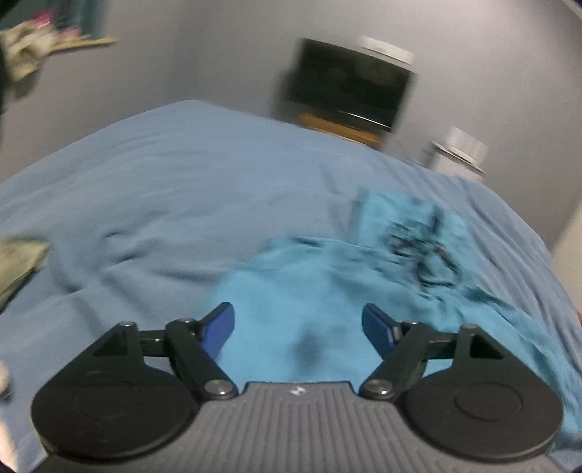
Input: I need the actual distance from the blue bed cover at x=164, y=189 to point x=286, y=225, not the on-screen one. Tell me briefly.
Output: Close to 0.244 meters.
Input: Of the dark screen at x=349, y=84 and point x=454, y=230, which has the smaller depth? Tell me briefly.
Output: The closer one is point x=454, y=230.
